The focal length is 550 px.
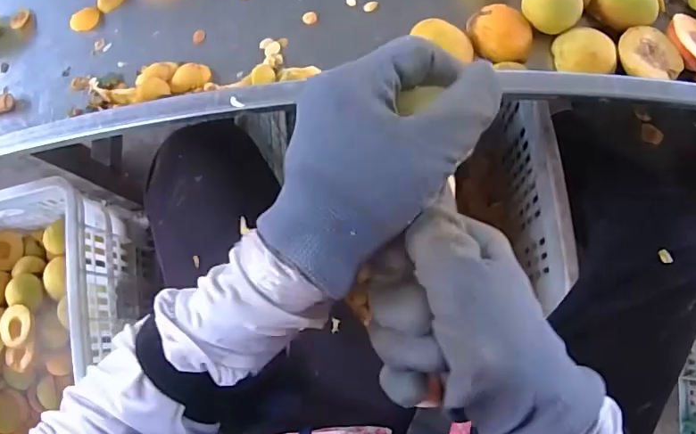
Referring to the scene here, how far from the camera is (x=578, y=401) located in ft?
0.740

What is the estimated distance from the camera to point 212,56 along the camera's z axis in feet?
1.654

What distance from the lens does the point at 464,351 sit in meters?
0.232

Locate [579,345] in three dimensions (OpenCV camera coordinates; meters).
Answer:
(0.214, 0.111, 0.462)

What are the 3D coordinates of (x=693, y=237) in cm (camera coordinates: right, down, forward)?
(31.0, 0.5, 42.5)

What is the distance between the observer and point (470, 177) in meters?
0.794

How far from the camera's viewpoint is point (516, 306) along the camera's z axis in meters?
0.241

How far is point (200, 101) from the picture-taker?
44.4 centimetres

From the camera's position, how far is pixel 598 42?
0.454 meters

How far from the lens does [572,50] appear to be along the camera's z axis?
1.507ft

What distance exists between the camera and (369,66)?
23.4cm

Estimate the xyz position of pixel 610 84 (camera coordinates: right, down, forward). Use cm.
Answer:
(22.6, -12.4, 43.3)
